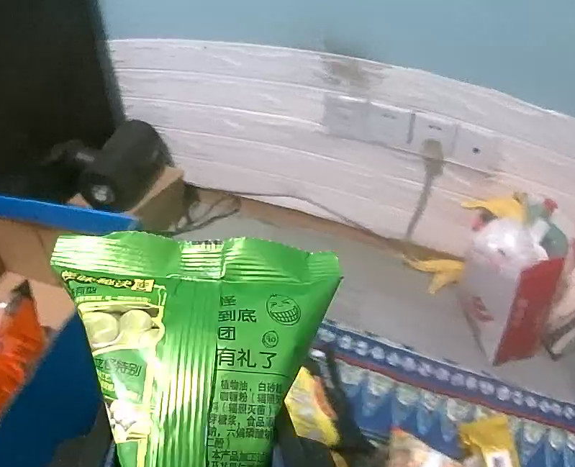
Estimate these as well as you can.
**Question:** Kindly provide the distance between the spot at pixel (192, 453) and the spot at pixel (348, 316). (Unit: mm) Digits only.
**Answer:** 797

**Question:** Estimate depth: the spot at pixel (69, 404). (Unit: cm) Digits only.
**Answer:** 24.1

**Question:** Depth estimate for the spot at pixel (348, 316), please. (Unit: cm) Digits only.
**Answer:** 85.7

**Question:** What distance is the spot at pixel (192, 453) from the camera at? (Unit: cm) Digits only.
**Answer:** 8.1

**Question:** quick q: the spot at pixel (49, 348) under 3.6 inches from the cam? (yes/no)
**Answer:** no

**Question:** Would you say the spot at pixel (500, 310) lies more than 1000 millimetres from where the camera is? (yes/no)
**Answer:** no

